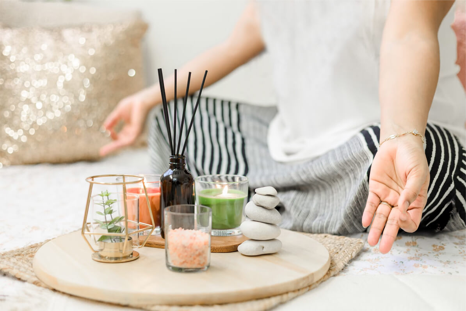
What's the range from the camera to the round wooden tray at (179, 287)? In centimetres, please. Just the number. 78.1
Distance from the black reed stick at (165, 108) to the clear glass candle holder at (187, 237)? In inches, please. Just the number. 8.1
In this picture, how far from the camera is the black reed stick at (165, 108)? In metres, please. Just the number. 0.926
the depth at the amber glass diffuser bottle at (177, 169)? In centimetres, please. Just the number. 92.1
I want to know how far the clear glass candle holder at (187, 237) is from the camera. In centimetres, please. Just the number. 82.1
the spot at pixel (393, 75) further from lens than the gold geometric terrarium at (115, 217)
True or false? True.
